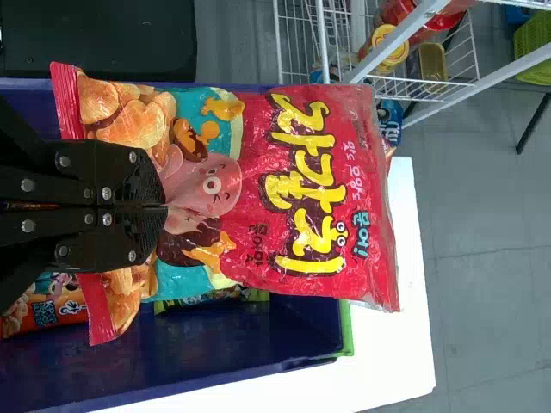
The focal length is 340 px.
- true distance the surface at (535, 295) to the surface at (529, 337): 0.17 m
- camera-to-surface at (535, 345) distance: 1.34 m
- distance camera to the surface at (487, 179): 1.33 m
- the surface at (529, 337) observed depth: 1.34 m
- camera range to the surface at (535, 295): 1.36 m
